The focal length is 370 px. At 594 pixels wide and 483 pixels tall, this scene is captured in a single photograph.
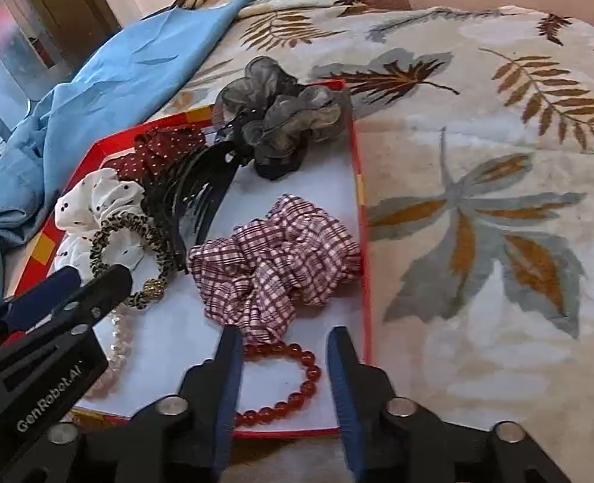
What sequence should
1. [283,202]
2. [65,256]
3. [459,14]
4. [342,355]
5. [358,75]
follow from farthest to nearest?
[459,14], [358,75], [65,256], [283,202], [342,355]

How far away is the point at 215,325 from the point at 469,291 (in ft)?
0.463

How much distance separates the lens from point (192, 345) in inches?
7.65

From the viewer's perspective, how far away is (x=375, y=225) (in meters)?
0.223

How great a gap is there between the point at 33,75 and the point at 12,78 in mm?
71

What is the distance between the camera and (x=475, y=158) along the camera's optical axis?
23.3 centimetres

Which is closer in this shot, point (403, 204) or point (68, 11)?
point (403, 204)

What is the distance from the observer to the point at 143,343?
20.2 cm

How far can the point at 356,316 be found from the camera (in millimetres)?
182

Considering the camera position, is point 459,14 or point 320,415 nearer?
point 320,415

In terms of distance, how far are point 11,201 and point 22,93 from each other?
0.790m

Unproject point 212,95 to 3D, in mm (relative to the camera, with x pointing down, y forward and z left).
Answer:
(-168, 388, 96)

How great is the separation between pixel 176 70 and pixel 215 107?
244 mm

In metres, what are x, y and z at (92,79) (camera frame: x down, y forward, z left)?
(-0.321, 0.588, 0.401)

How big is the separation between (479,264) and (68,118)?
0.518 metres

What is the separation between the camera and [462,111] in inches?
10.37

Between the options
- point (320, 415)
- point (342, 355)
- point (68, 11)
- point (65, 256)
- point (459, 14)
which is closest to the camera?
point (342, 355)

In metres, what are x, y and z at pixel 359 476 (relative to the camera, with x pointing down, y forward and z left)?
(0.049, 0.065, -0.014)

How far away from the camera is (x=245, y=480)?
144mm

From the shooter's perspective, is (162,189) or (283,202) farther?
(162,189)

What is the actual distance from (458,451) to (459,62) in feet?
1.174

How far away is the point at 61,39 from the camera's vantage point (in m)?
0.829

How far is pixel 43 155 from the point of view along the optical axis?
0.360 meters
